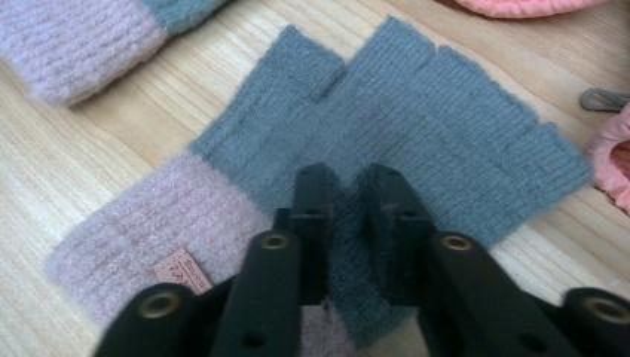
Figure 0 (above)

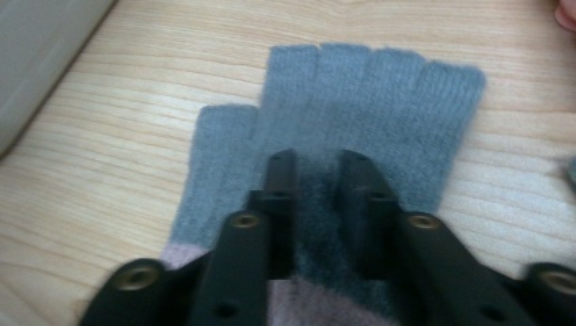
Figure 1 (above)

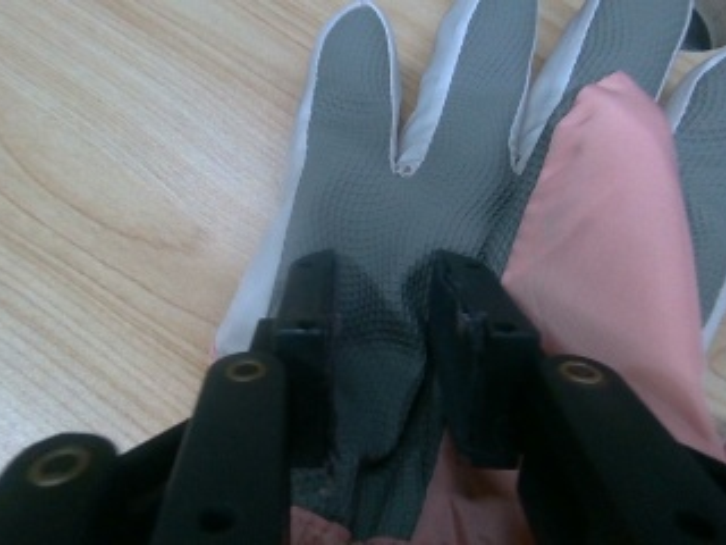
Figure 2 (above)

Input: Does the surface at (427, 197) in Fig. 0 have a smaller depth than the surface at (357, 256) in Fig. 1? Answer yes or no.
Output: no
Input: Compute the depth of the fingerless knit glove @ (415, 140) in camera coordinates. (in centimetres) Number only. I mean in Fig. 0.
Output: 10.3
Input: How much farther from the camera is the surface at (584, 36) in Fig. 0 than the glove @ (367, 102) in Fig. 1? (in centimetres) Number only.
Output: 3.7
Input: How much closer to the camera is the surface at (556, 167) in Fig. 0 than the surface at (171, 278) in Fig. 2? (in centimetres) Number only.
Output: 2.9
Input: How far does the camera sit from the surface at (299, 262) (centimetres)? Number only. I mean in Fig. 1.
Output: 8.8
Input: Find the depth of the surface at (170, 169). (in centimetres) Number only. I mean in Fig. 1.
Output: 13.6
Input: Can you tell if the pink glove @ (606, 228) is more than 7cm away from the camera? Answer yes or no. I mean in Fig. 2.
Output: yes
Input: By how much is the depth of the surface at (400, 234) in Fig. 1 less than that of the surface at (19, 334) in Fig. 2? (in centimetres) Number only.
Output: 4.9
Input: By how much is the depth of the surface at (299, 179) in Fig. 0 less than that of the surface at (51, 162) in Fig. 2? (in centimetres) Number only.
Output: 3.8
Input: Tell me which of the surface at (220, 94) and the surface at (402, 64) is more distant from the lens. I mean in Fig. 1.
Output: surface at (220, 94)
